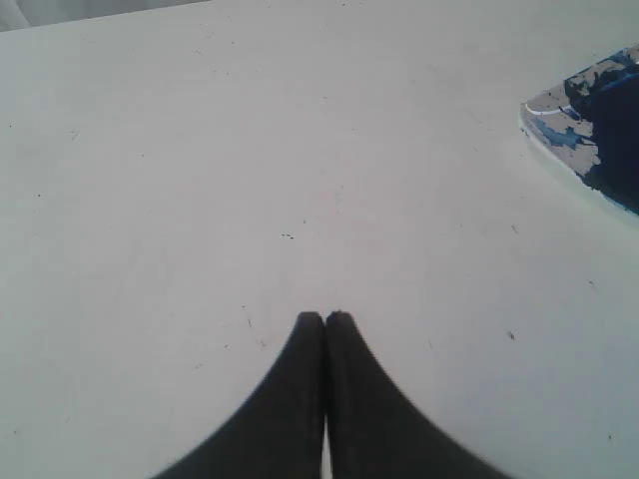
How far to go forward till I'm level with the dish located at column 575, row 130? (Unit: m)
0.239 m ahead.
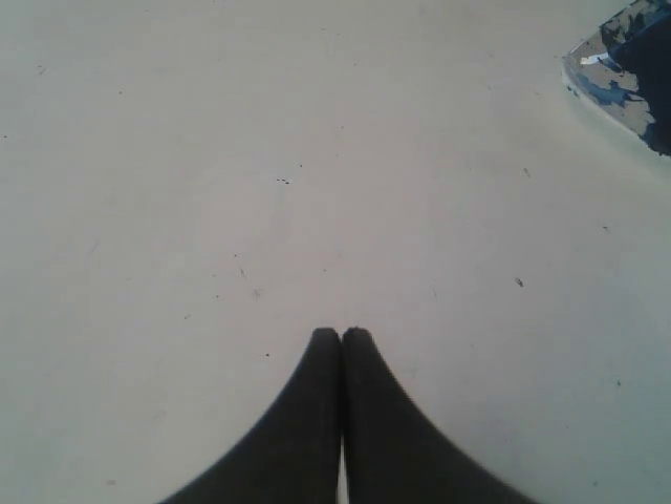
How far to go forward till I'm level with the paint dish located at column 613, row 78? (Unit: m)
0.232 m ahead.
